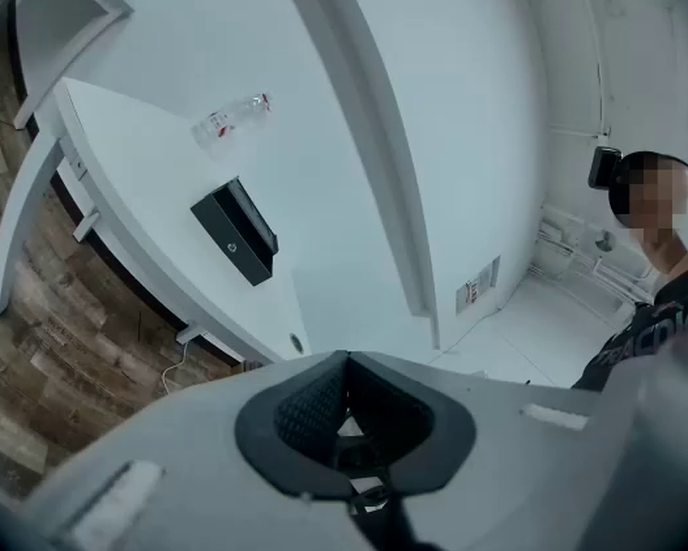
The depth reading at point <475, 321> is 2078 millimetres.
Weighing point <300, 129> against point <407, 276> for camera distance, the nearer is point <300, 129>.
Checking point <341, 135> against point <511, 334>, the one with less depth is point <341, 135>.
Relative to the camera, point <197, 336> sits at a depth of 987 millimetres.
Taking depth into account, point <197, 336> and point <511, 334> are 3042 millimetres apart.
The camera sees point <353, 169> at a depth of 815 millimetres.
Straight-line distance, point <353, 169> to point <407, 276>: 823 millimetres.
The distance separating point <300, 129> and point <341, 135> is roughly 174 millimetres.
